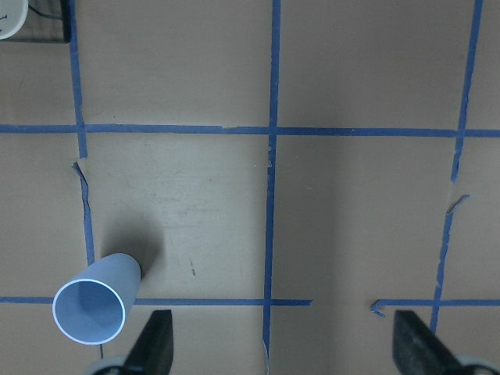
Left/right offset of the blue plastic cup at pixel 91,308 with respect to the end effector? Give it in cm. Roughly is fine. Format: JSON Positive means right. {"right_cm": -21}
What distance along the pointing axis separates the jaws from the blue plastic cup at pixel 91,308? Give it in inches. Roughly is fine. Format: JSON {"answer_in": 11}
